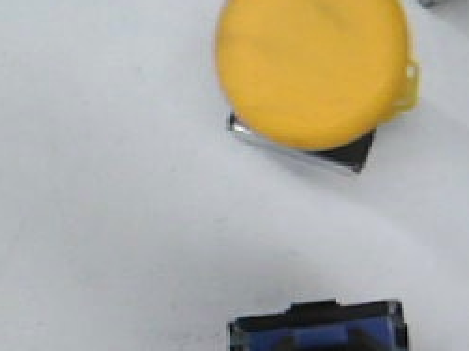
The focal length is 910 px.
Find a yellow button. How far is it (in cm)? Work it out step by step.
Pixel: (312, 42)
Edge pixels: (220, 80), (405, 19)
Size in the image = √((405 - 220)² + (80 - 19)²) = 195 px
Physical size ≈ 3.8 cm
Distance = focal length × physical size / size in the image = 910 × 3.8 / 195 = 17.7 cm
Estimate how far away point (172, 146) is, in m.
0.252
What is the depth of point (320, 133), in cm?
17.9
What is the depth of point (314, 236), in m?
0.254
